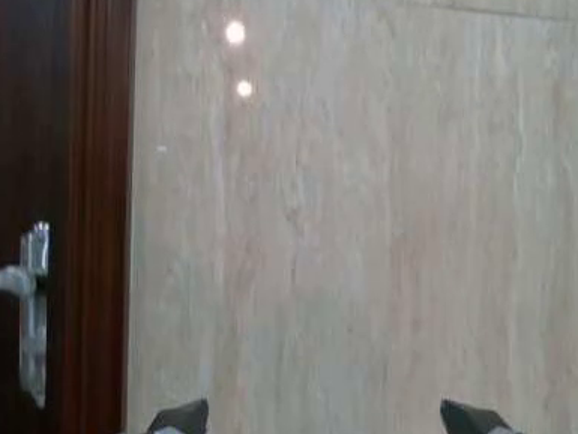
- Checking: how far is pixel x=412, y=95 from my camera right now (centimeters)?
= 48.4
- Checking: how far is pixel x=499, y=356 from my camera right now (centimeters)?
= 47.6
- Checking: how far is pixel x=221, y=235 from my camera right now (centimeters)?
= 46.4
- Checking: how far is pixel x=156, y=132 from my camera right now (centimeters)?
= 46.5
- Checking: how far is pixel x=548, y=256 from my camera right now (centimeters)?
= 48.5
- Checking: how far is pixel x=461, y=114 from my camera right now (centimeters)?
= 48.6
